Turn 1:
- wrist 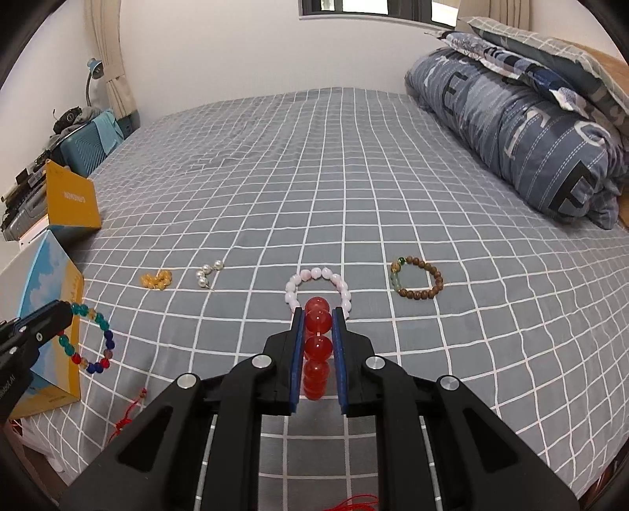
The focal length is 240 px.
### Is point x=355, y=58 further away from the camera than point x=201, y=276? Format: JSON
{"value": true}

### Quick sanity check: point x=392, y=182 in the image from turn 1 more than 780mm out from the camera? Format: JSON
{"value": false}

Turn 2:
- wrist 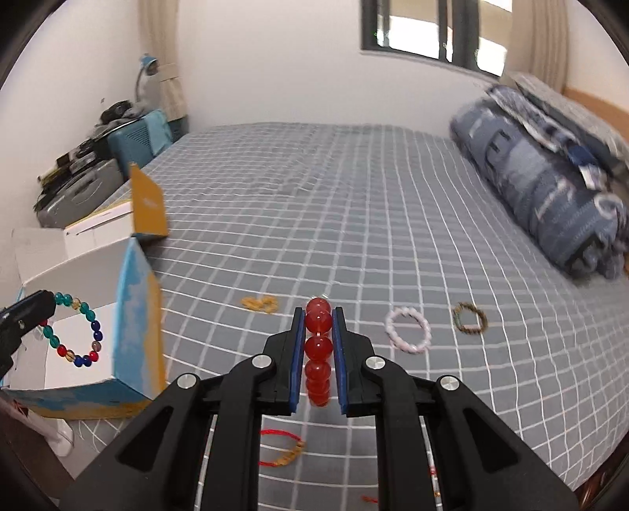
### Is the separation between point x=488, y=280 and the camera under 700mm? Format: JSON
{"value": true}

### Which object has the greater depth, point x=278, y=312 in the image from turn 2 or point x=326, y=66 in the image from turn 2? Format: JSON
{"value": "point x=326, y=66 in the image from turn 2"}

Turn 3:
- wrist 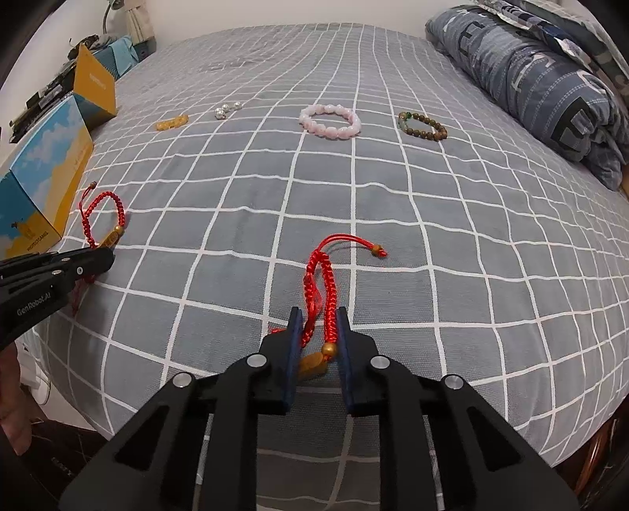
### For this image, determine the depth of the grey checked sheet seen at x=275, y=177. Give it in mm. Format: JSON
{"value_mm": 185}

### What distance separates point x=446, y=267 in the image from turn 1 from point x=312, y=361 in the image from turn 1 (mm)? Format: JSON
{"value_mm": 224}

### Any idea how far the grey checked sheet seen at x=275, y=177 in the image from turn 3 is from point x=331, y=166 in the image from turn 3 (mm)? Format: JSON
{"value_mm": 48}

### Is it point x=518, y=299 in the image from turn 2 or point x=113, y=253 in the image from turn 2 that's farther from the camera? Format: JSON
{"value": "point x=518, y=299 in the image from turn 2"}

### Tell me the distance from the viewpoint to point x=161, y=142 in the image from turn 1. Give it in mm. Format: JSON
{"value_mm": 748}

